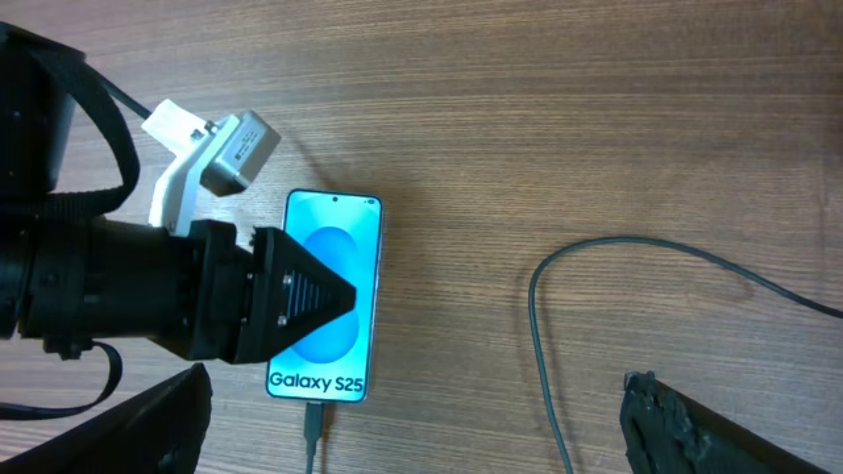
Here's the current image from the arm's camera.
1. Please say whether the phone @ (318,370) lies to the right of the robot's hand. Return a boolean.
False
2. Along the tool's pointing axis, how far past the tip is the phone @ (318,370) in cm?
15.3 cm.
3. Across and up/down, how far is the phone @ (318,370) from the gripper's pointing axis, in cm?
6.8 cm to the left; 13.2 cm down.
